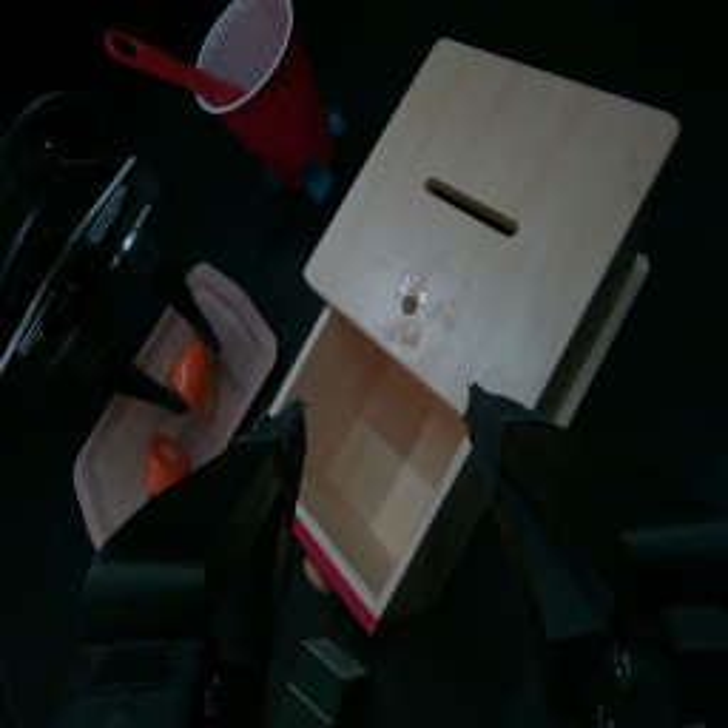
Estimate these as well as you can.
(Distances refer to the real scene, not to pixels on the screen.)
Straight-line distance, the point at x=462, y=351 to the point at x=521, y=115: 0.111 m.
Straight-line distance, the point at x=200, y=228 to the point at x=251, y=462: 0.484 m.
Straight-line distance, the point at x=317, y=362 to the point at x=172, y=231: 0.358 m.
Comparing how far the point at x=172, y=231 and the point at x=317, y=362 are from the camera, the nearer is the point at x=317, y=362.
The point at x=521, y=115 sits 0.252 m from the camera.
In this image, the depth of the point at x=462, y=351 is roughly 0.229 m.
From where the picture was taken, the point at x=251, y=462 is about 0.103 m away.
